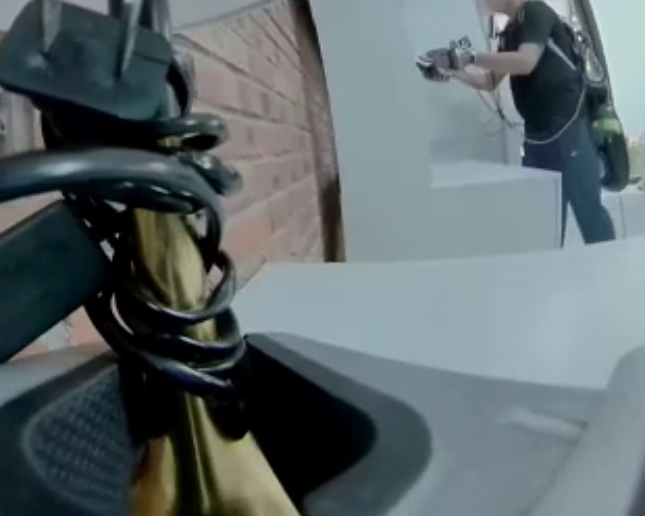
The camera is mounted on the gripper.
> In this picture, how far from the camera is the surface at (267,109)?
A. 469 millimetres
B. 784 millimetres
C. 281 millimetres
A
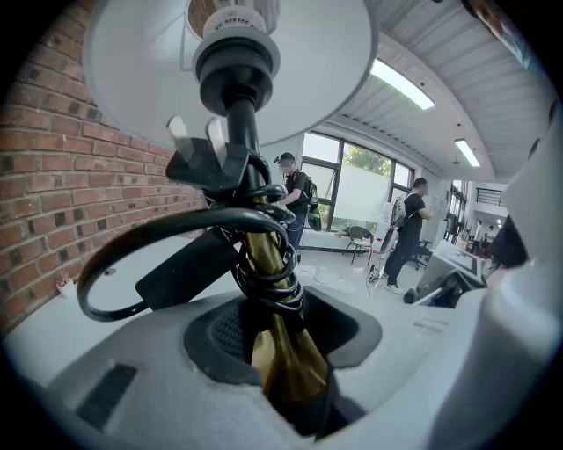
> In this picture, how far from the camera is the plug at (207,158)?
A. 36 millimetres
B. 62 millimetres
B
